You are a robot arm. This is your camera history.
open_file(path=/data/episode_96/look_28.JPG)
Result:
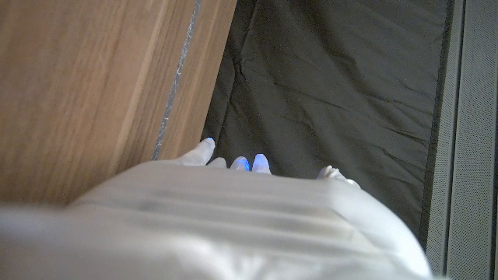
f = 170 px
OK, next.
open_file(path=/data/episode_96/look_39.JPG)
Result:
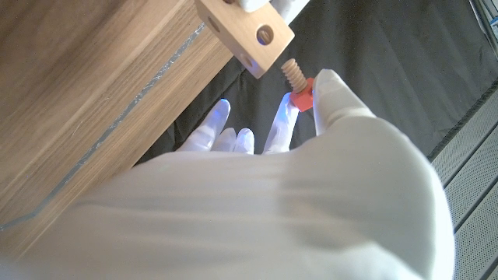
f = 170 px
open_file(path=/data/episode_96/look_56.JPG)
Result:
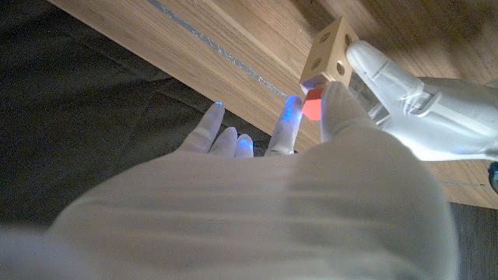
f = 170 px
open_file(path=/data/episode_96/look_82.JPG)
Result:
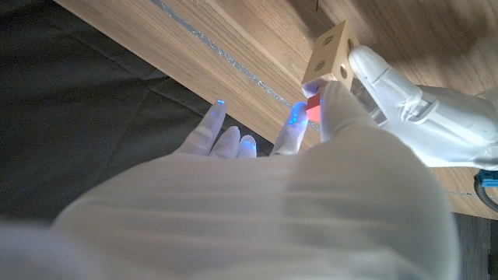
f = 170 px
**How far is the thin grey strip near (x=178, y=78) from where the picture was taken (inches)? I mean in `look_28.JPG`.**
around 10.2 inches

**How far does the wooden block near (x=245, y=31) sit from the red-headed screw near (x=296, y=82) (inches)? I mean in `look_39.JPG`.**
around 1.8 inches

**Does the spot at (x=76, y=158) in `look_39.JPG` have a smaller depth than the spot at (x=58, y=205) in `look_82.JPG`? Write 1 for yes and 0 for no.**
1

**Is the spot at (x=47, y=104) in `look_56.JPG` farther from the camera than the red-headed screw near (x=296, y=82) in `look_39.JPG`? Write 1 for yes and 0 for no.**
1

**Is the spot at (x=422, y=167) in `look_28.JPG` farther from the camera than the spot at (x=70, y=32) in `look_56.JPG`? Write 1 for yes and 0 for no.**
1

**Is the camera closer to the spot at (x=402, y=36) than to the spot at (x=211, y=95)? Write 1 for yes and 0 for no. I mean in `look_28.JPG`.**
0

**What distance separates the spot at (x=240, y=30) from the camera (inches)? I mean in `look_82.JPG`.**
around 11.2 inches

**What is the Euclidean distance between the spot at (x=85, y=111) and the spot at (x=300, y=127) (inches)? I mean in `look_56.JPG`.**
around 23.2 inches

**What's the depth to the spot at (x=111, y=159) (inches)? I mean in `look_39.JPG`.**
around 15.4 inches

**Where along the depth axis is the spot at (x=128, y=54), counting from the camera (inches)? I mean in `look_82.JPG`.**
around 19.0 inches

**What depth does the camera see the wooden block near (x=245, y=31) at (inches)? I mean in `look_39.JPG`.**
around 4.3 inches

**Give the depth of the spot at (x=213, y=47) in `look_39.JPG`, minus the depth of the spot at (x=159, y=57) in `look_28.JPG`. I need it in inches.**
7.8 inches

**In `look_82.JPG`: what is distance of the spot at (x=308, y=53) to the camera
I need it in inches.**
around 10.8 inches

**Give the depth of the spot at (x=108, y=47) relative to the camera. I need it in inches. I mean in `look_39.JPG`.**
around 7.4 inches

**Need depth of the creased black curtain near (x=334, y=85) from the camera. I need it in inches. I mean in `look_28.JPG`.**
around 22.9 inches

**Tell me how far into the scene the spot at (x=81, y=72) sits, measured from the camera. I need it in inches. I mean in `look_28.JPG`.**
around 4.4 inches

